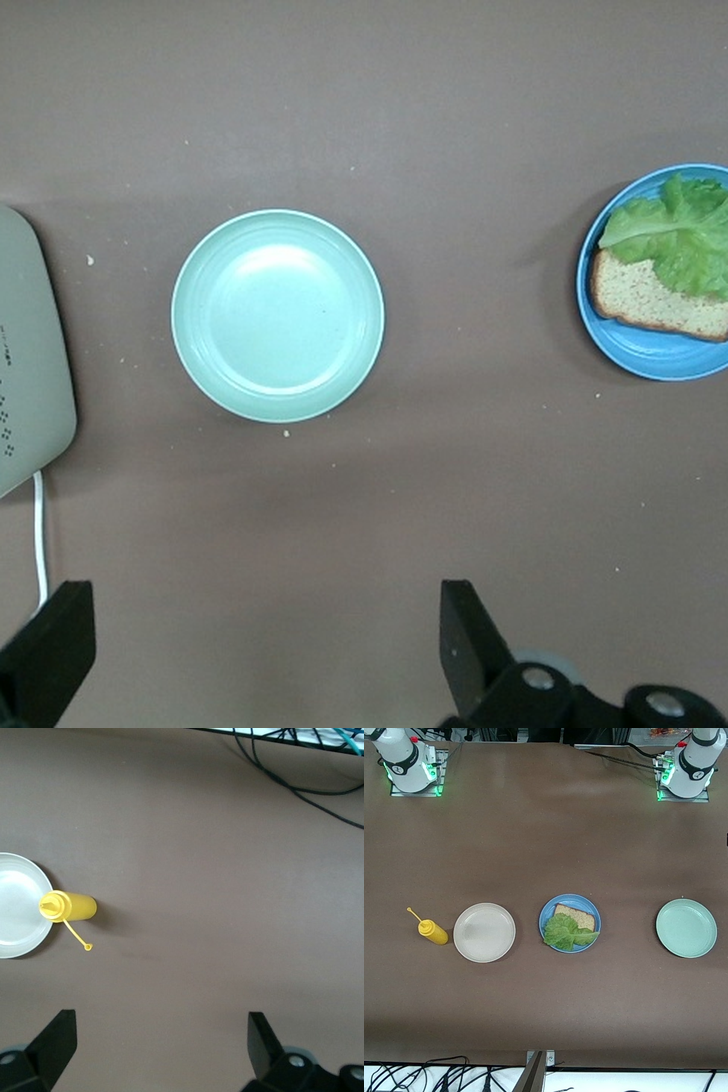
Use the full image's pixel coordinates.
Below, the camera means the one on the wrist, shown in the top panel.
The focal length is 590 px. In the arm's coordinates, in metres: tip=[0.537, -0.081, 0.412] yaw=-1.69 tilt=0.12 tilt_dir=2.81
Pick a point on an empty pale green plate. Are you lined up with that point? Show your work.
Empty pale green plate: at (279, 314)
Where the gripper would land: (306, 349)
Error right in the image ≈ -0.025 m
Error up in the image ≈ 0.033 m
Image right, in the arm's axes = (cos(yaw), sin(yaw)) = (cos(-1.69), sin(-1.69)) = (-0.119, -0.993)
Image up, in the arm's axes = (-sin(yaw), cos(yaw)) = (0.993, -0.119)
Move = error right × image right + error up × image up = -0.025 × (-0.119, -0.993) + 0.033 × (0.993, -0.119) = (0.036, 0.021) m
Goal = tip + move = (0.537, -0.081) + (0.036, 0.021) = (0.573, -0.060) m
Distance to move = √(0.036² + 0.021²) = 0.042 m
Lined up (within 0.02 m)? 0.042 ≥ 0.02, so no
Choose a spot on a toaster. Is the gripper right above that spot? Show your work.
Toaster: at (1, 366)
Where the gripper would land: (306, 349)
Error right in the image ≈ -0.227 m
Error up in the image ≈ 0.013 m (measured in the arm's xy plane; from this camera angle, the point appears below the landing spot)
Image right, in the arm's axes = (cos(yaw), sin(yaw)) = (cos(-1.69), sin(-1.69)) = (-0.119, -0.993)
Image up, in the arm's axes = (-sin(yaw), cos(yaw)) = (0.993, -0.119)
Move = error right × image right + error up × image up = -0.227 × (-0.119, -0.993) + 0.013 × (0.993, -0.119) = (0.040, 0.224) m
Goal = tip + move = (0.537, -0.081) + (0.040, 0.224) = (0.577, 0.143) m
Distance to move = √(0.040² + 0.224²) = 0.228 m
Lined up (within 0.02 m)? 0.228 ≥ 0.02, so no
